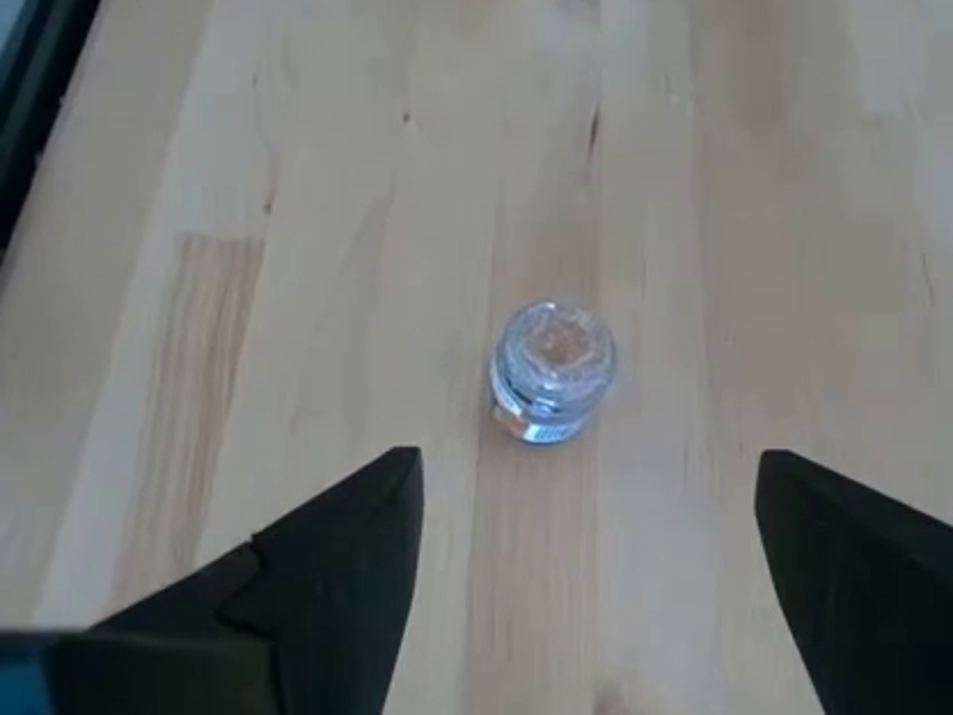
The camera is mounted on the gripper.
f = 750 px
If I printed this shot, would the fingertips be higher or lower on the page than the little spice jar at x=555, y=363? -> lower
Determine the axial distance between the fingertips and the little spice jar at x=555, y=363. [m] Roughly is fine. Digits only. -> 0.13
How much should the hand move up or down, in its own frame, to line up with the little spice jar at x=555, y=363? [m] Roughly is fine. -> down 0.03
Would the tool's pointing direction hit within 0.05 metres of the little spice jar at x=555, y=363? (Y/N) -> Y
